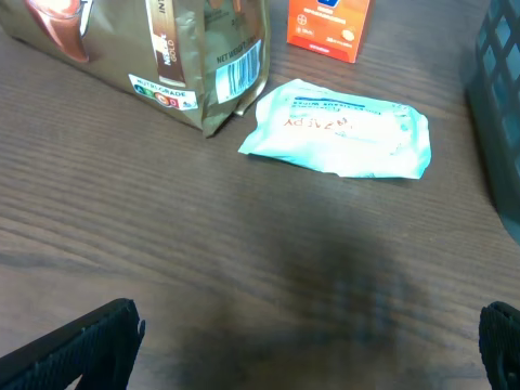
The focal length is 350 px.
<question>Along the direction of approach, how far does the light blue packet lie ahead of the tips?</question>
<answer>15.7 cm</answer>
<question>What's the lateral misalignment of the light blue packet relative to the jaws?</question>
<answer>Right by 2.8 cm</answer>
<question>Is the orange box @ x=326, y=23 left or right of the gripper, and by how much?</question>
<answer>Right by 1.5 cm</answer>
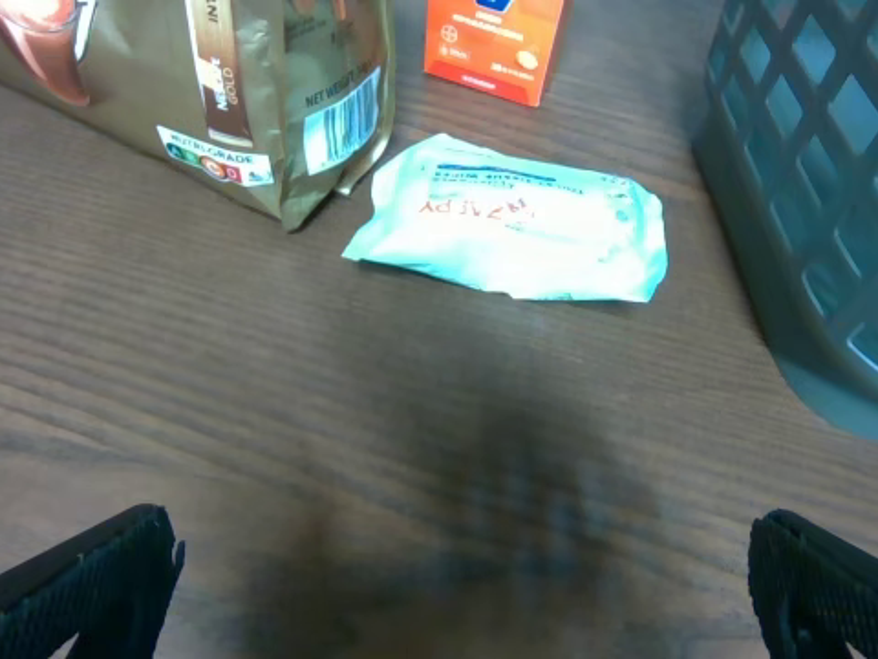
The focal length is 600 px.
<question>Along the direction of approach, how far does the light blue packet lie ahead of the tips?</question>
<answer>15.7 cm</answer>
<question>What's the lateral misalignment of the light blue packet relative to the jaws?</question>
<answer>Right by 2.6 cm</answer>
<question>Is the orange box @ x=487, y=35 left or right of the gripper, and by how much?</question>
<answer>Right by 1.3 cm</answer>
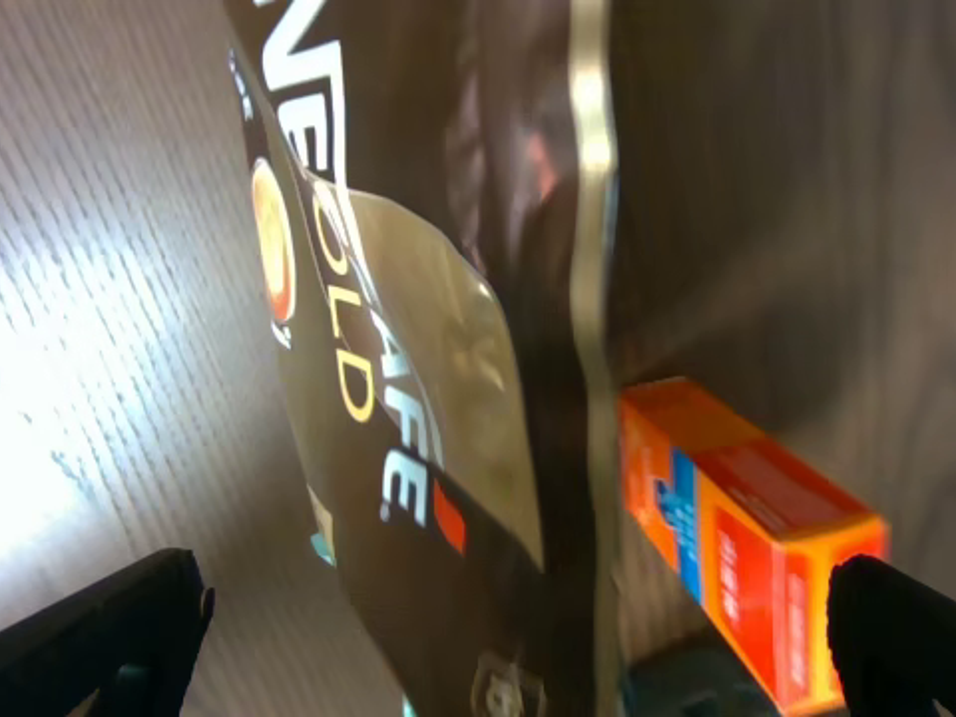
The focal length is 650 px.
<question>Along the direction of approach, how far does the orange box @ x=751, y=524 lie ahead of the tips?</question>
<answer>9.6 cm</answer>
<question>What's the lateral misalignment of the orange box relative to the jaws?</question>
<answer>Right by 7.8 cm</answer>
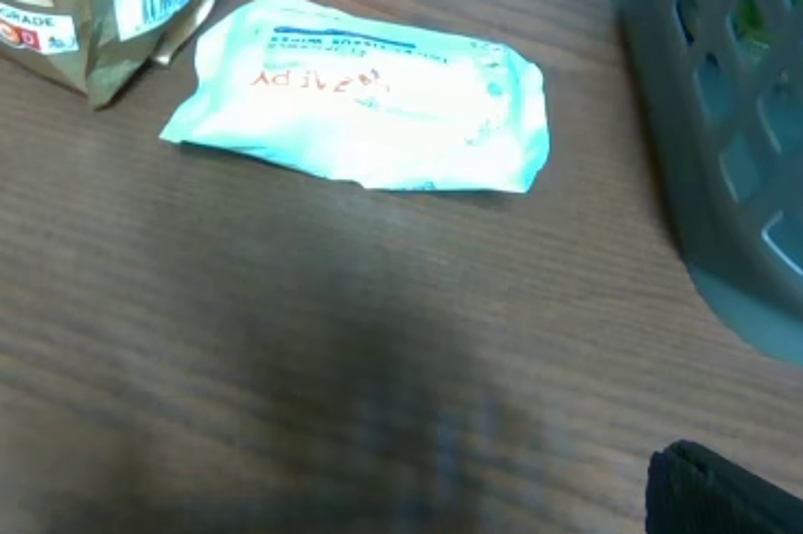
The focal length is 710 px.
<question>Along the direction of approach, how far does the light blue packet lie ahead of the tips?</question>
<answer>15.7 cm</answer>
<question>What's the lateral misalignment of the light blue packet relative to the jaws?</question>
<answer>Right by 2.8 cm</answer>
